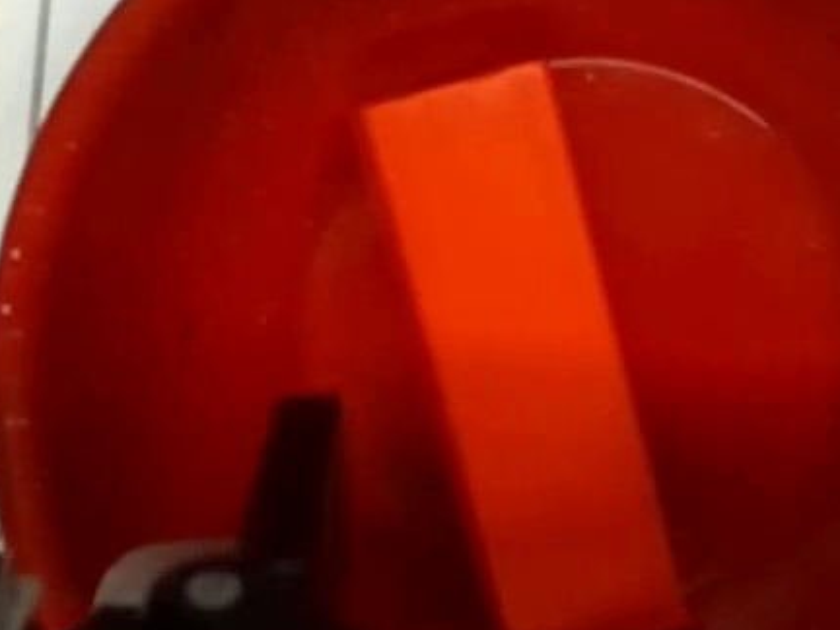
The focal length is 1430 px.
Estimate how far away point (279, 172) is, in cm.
21.6
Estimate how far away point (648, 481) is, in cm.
21.7
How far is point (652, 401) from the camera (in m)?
0.228
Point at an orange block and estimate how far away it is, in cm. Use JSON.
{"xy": [524, 374], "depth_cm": 21.2}
